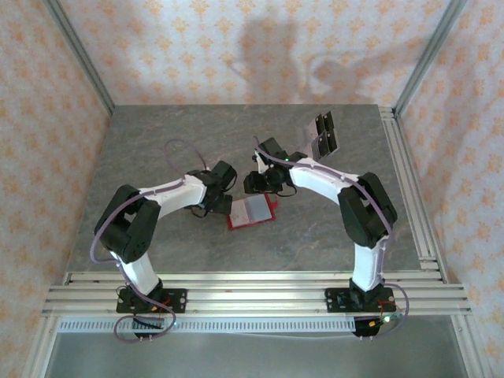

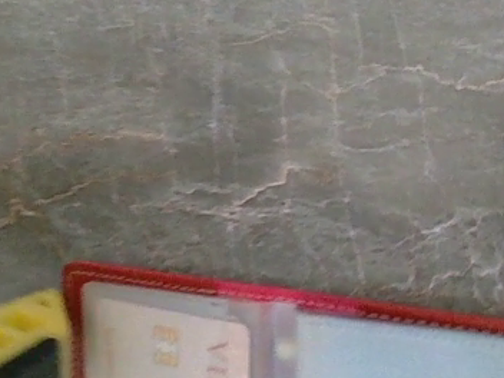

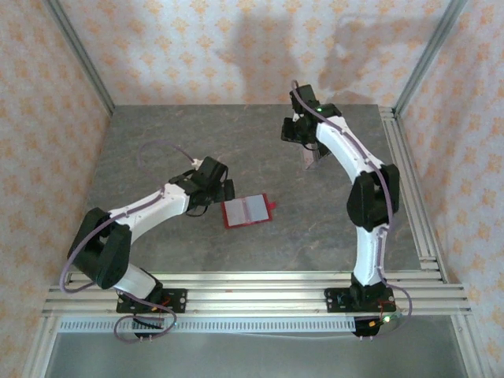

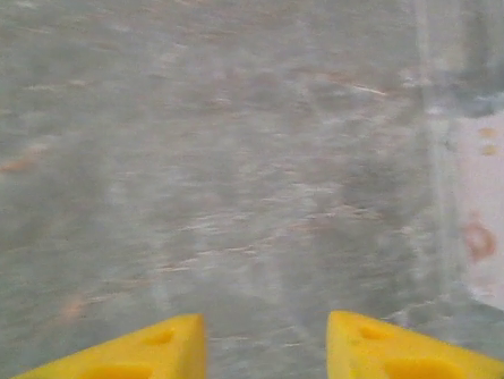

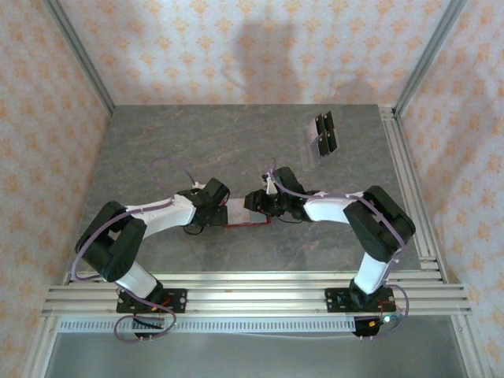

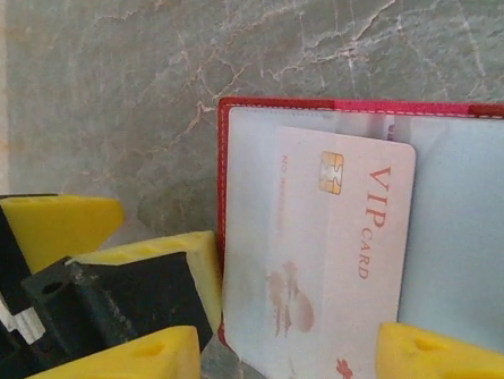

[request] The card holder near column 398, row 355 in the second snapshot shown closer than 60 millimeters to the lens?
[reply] No.
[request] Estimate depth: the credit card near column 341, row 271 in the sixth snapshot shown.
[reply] About 128 millimeters.
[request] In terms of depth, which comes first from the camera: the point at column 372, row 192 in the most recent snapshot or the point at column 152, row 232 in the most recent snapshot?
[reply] The point at column 372, row 192 in the most recent snapshot.
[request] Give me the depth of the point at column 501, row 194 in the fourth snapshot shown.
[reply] About 191 millimeters.
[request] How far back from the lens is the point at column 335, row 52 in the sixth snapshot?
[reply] About 134 millimeters.
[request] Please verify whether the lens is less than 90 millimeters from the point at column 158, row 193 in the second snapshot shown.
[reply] No.
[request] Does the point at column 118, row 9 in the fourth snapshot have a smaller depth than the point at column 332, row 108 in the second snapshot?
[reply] No.
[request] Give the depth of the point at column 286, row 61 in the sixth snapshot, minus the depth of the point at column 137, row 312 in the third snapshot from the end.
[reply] -117 millimeters.
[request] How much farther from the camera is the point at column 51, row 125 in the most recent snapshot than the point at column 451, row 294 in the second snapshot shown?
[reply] 267 millimeters.
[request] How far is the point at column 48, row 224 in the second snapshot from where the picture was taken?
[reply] About 195 millimeters.
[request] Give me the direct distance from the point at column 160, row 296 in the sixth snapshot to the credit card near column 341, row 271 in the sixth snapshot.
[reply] About 62 millimeters.
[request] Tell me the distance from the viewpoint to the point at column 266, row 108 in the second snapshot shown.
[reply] About 151 millimeters.
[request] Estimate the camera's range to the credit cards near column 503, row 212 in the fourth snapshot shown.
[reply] About 191 millimeters.
